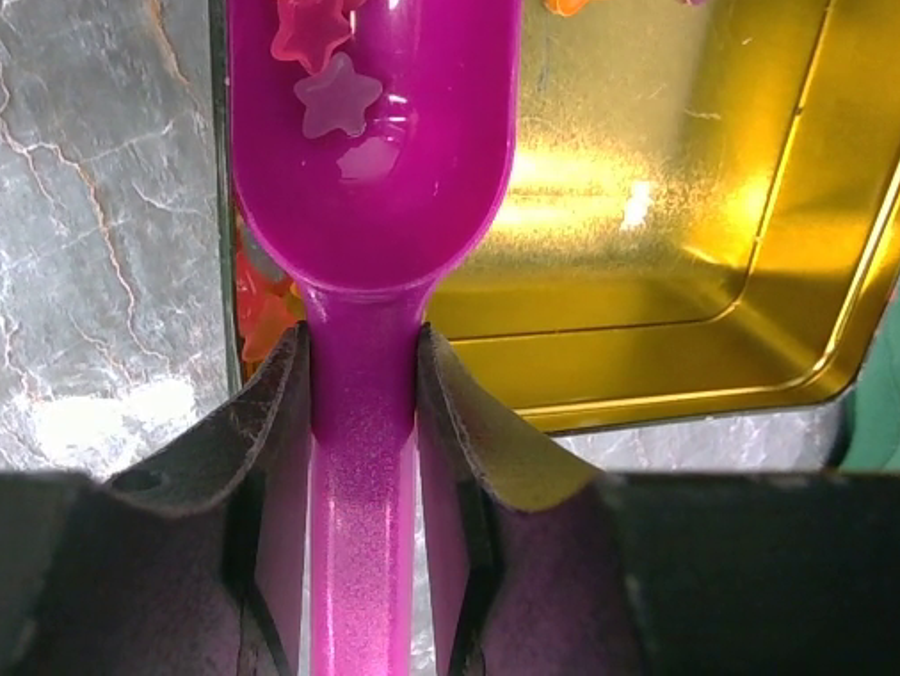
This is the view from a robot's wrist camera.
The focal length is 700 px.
Projected onto the approach axis, the distance from the fingertips to the purple spoon at (369, 217) comes to 1.2 centimeters.
